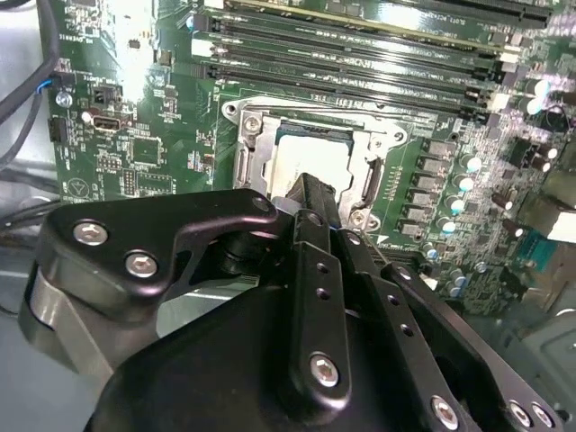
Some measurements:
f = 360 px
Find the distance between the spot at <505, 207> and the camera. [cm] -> 21.2 centimeters
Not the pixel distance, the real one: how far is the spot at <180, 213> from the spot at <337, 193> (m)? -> 0.135 meters
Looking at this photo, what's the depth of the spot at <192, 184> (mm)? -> 214 millimeters
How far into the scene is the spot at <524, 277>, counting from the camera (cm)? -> 23.5 centimeters
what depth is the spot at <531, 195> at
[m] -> 0.220 meters
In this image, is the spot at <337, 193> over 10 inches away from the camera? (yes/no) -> no
